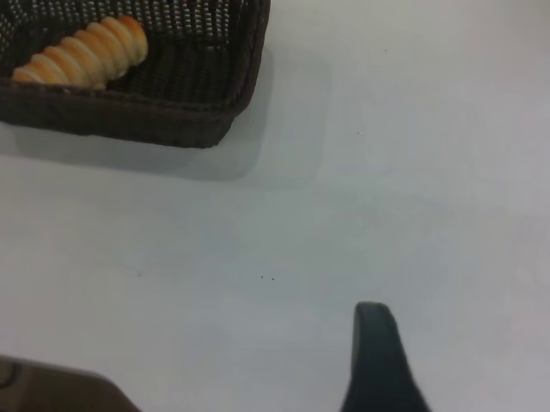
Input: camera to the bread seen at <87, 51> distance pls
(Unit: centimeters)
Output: 48.8 centimeters
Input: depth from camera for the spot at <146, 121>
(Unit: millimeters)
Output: 458 millimeters
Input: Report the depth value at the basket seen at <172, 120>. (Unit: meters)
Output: 0.445 meters
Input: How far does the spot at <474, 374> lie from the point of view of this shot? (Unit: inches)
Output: 16.6 inches
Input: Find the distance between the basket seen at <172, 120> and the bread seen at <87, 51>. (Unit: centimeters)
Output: 12.0 centimeters
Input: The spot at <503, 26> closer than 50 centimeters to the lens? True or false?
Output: False
